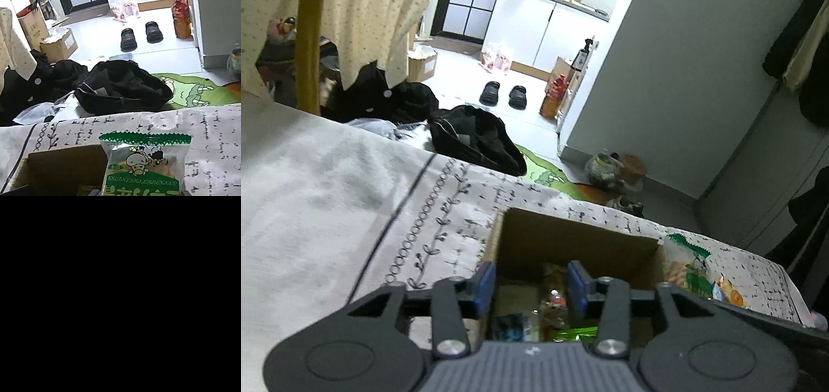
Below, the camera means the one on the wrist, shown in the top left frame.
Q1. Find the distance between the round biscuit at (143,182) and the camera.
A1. Approx. 129 millimeters

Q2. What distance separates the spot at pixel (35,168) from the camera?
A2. Approx. 262 millimeters

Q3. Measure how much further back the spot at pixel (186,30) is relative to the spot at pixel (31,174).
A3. Approx. 1363 millimeters

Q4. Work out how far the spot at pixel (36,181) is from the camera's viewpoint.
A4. Approx. 262 millimeters

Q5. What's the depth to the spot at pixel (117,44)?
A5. Approx. 1855 millimeters

